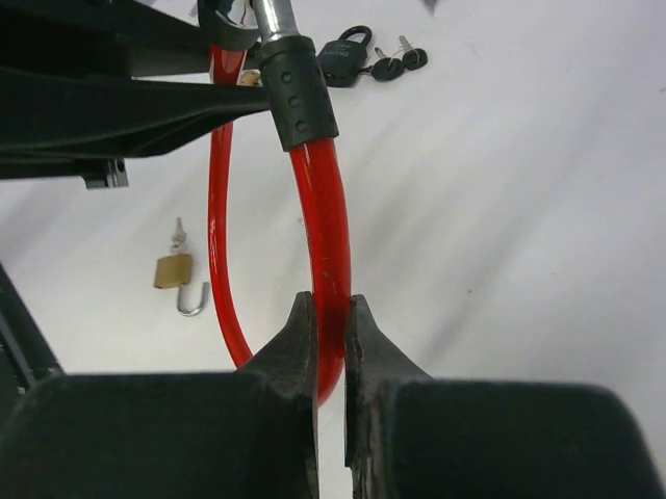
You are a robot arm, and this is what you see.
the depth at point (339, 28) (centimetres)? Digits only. 51.0
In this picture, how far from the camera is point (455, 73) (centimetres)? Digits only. 41.7
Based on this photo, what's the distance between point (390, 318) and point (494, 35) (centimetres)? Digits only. 32.1
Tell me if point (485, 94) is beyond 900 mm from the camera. no
